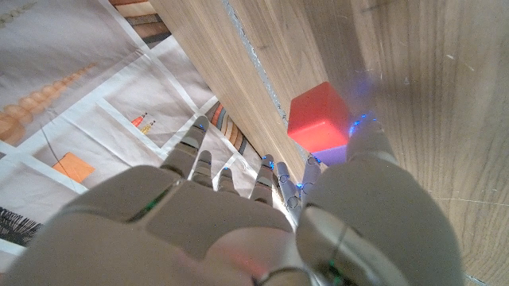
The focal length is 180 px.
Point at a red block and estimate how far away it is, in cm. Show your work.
Position in the image: (319, 117)
Edge pixels: (291, 137), (347, 106)
Span in the image = √((347 - 291)² + (137 - 106)²) = 64 px
Physical span ≈ 5.6 cm
Distance from the camera = focal length × physical span / span in the image = 180 × 5.6 / 64 = 15.7 cm
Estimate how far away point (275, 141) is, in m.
0.486
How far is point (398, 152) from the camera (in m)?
0.249
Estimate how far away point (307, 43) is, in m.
0.224
